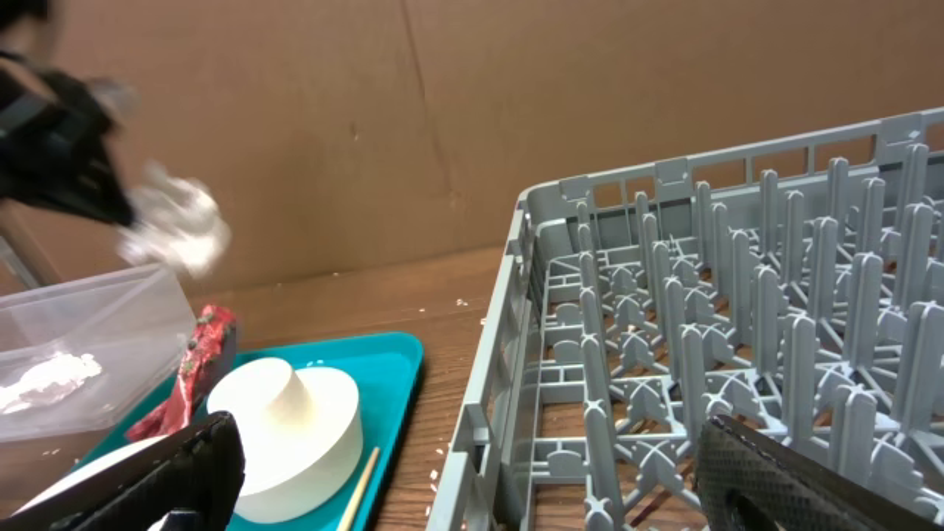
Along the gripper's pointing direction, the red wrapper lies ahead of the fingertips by 28.8 cm.
